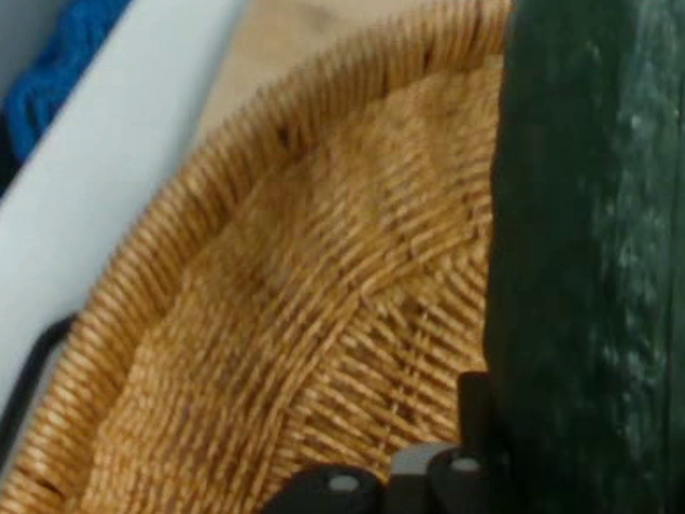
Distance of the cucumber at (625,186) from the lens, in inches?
5.0 in.

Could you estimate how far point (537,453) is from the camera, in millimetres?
138 mm.

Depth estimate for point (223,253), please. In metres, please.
0.280 m.

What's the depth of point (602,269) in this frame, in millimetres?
130 mm.

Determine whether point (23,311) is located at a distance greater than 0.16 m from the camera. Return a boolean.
True

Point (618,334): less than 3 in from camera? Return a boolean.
False

